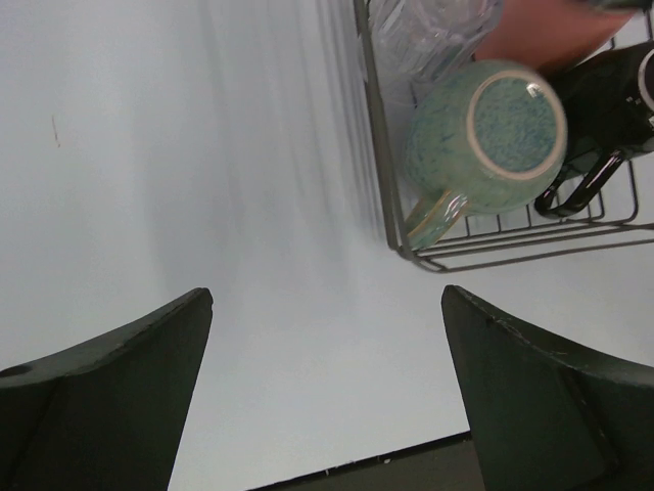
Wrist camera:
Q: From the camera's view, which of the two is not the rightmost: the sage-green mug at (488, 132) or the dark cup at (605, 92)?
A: the sage-green mug
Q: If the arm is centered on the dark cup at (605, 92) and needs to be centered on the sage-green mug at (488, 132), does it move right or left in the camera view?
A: left
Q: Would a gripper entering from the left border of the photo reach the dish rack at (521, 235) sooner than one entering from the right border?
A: no
